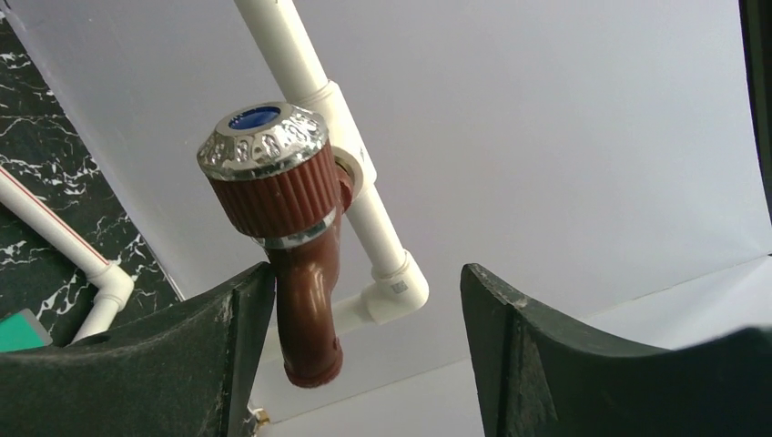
(1) How far would the fingers have to move in a straight line to touch the reddish-brown faucet? Tell me briefly.
Solution: Distance from the claw tips to the reddish-brown faucet is estimated at 5.6 cm.
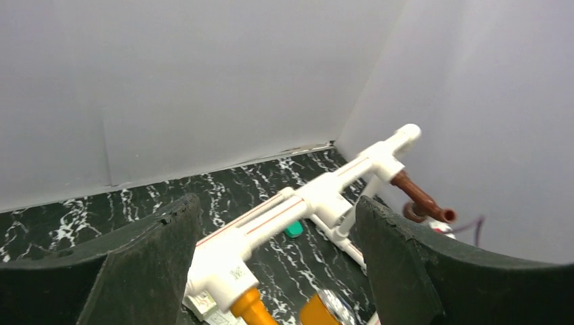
(2) How far would the fingers have to move in a straight line to touch the brown faucet? Tell me briefly.
Solution: Distance from the claw tips to the brown faucet is estimated at 34.6 cm.
